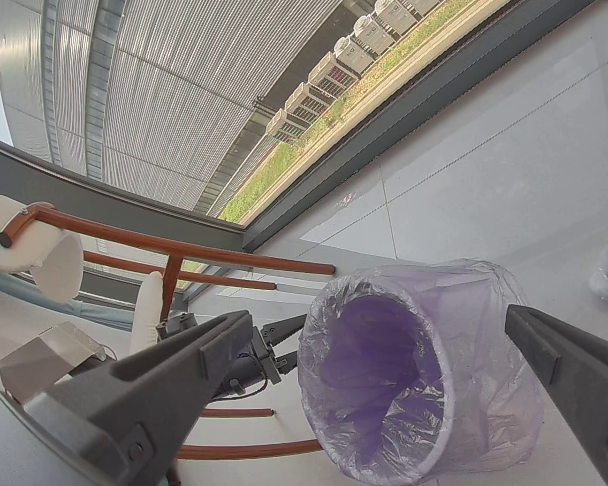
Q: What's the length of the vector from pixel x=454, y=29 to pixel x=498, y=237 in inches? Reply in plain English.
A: The distance from pixel x=454, y=29 to pixel x=498, y=237 is 16in.
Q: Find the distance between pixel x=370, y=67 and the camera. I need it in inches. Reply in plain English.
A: From the lens, pixel x=370, y=67 is about 19in away.
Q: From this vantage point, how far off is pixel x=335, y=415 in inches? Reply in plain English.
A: Looking through the camera, pixel x=335, y=415 is about 12in away.
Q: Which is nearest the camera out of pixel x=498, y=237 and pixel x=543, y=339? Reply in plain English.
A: Comparing how far pixel x=498, y=237 and pixel x=543, y=339 are from the camera, the nearer is pixel x=543, y=339.
